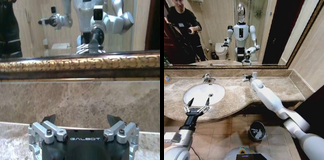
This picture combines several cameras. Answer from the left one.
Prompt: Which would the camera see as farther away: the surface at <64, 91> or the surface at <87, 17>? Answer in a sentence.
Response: The surface at <87, 17> sits farther back.

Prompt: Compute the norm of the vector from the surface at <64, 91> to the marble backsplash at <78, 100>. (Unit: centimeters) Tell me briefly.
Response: About 4.5 centimeters, straight-line.

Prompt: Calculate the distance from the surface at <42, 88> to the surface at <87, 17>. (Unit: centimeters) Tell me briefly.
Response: Looks like 82.7 centimeters.

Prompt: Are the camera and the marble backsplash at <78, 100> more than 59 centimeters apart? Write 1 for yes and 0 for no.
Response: 0

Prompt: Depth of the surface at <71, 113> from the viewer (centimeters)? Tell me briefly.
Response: About 33.3 centimeters from the camera.

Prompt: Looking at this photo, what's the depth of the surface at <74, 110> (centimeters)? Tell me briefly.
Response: 32.9 centimeters or so.

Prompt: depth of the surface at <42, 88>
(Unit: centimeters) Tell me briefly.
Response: 32.1 centimeters or so.

